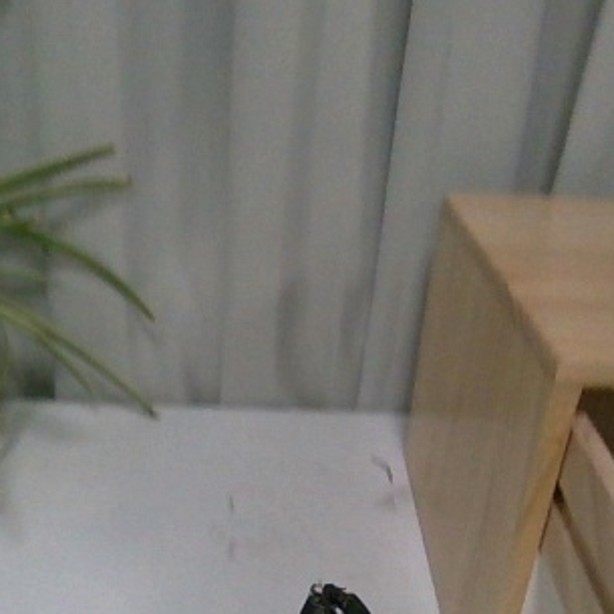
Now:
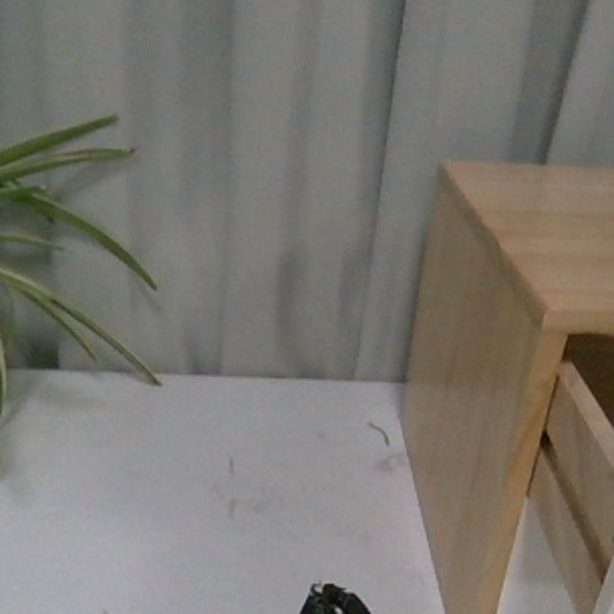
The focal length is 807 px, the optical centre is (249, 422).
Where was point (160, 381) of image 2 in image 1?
[157, 414]
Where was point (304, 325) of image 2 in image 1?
[305, 355]
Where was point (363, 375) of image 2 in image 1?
[365, 405]
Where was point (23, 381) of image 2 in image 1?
[17, 414]
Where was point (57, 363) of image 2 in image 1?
[53, 393]
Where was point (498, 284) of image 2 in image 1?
[506, 328]
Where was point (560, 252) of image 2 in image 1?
[571, 295]
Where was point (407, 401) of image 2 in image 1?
[411, 434]
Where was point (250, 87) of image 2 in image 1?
[249, 117]
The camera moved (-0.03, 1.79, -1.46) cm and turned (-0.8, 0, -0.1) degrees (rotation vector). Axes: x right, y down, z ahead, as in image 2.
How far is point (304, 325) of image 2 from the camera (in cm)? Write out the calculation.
Match in image 1: (305, 355)
Lens distortion: small
Without the rotation = (305, 355) rotated by (0.8, 0, 0.1) degrees = (305, 344)
Parallax in y = 344 − 325 = 19 px
Pixels from centre = 344 − 422 = -78 px
Depth = (focal length × move down − pixels from centre × move ahead) / parallax = (807 × 1.79 − (-78) × (-1.46)) / 19 = (1444.53 − 113.88) / 19 = 1330.65 / 19 = 70.0 cm
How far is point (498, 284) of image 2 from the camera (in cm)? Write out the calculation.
Match in image 1: (506, 328)
Lens distortion: small
Without the rotation = (506, 328) rotated by (0.8, 0, 0.1) degrees = (507, 317)
Parallax in y = 317 − 284 = 33 px
Pixels from centre = 317 − 422 = -105 px
Depth = (focal length × move down − pixels from centre × move ahead) / parallax = (807 × 1.79 − (-105) × (-1.46)) / 33 = (1444.53 − 153.3) / 33 = 1291.23 / 33 = 39.1 cm
